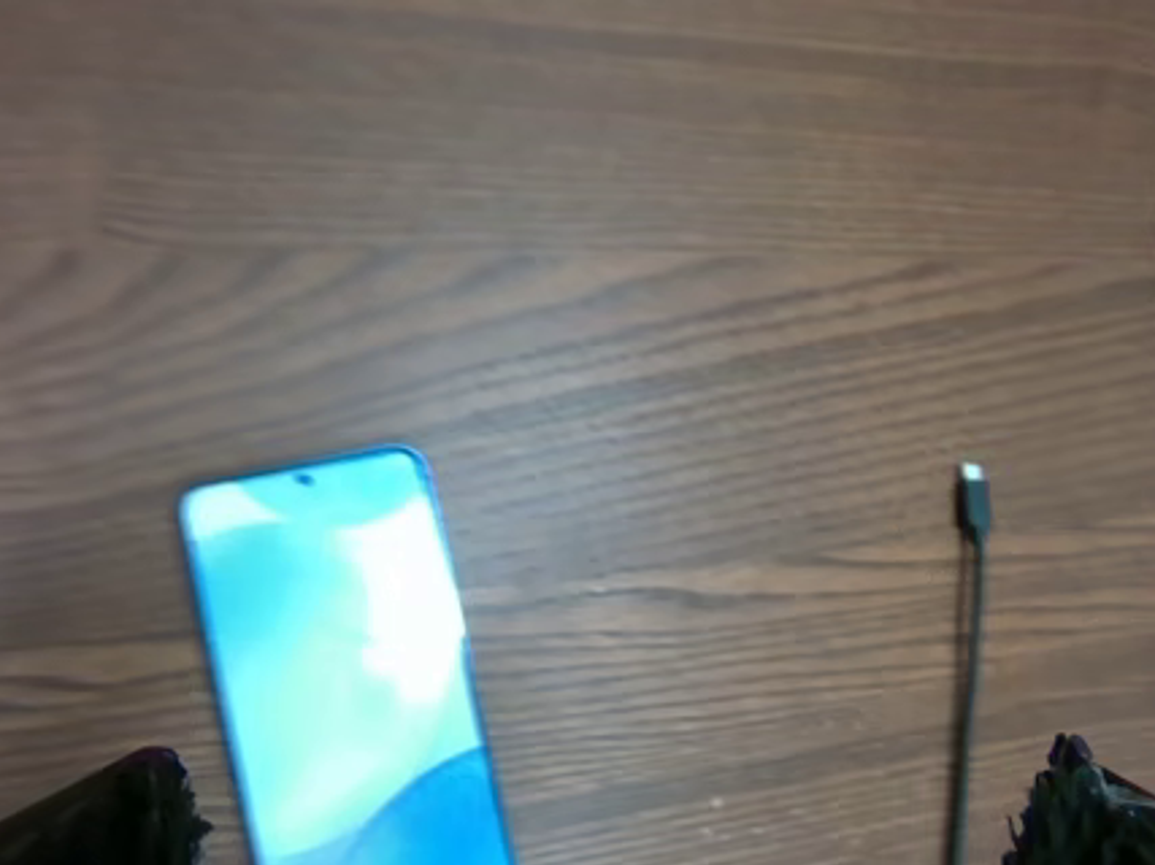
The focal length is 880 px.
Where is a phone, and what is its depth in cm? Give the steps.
Position in the image: (312, 539)
Edge pixels: (228, 740), (474, 688)
Size in pixels = √((474 - 228)² + (740 - 688)²) = 251 px
Actual size ≈ 7.5 cm
Distance from the camera = focal length × actual size / size in pixels = 880 × 7.5 / 251 = 26.3 cm
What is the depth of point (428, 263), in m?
0.311
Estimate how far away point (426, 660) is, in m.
0.284
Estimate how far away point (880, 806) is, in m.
0.340
